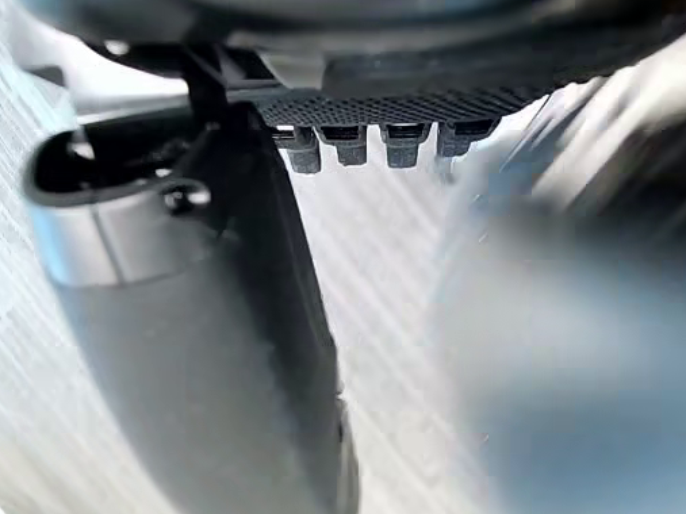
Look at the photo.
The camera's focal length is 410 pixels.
real distance the surface at (38,92) to the surface at (234,483): 98.8 cm
the surface at (416,256) → the surface at (390,179) length: 13.1 cm
the surface at (416,256) camera range: 65.9 cm
the surface at (632,39) ↔ the surface at (248,88) distance: 5.8 cm
